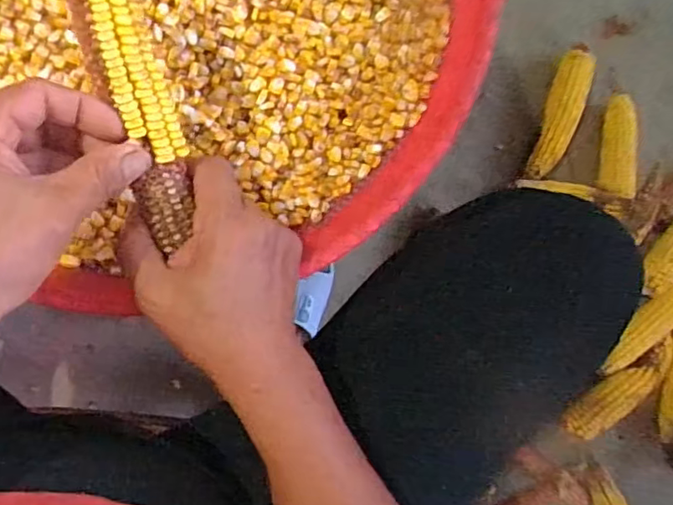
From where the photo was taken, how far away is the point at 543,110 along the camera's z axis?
0.86 meters

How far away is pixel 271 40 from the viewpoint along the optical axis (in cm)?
40.3

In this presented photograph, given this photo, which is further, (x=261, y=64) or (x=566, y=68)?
(x=566, y=68)

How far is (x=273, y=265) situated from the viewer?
31.9 centimetres

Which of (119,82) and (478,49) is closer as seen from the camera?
(119,82)

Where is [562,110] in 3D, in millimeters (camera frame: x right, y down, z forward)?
(313, -199, 843)

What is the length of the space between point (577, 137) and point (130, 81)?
767 mm

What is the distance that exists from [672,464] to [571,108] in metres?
0.55

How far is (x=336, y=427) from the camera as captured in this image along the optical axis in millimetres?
318

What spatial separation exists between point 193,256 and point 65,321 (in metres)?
0.51

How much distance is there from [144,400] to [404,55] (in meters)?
0.57

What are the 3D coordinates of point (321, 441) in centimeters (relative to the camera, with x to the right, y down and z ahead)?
(-0.9, 9.9, 30.9)

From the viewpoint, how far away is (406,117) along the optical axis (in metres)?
0.41

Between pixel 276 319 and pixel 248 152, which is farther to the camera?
pixel 248 152

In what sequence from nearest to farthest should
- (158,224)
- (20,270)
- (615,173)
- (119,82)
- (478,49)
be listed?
1. (20,270)
2. (119,82)
3. (158,224)
4. (478,49)
5. (615,173)

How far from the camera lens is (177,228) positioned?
31.1 centimetres

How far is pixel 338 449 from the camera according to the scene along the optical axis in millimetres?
315

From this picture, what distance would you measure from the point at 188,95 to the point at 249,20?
6.9 centimetres

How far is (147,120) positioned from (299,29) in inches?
6.20

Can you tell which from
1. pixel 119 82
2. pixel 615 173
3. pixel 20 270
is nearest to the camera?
pixel 20 270

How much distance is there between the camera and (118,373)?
2.487ft

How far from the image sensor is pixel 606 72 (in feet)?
2.94

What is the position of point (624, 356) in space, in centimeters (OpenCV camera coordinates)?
(39.1, 14.2, 83.6)
